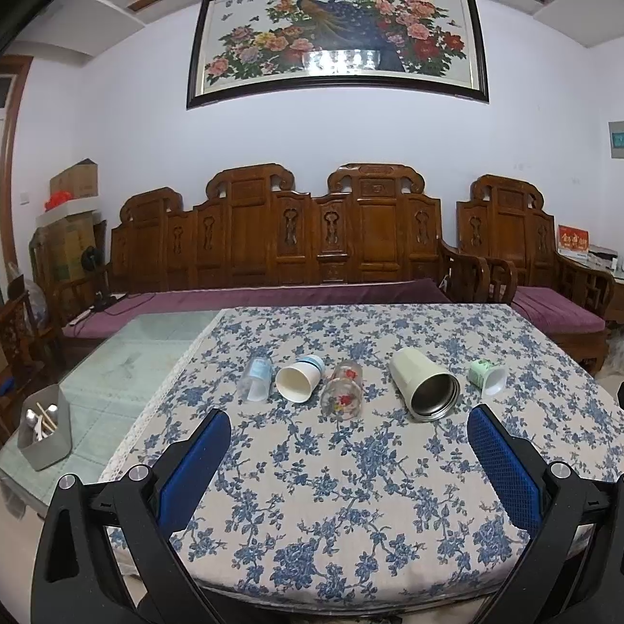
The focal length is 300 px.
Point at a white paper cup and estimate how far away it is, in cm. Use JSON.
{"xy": [298, 380], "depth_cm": 50.4}
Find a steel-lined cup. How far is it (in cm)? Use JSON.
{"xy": [434, 386], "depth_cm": 49.9}
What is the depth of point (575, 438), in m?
0.379
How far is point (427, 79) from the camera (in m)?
1.213
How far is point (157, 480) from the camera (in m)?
0.064
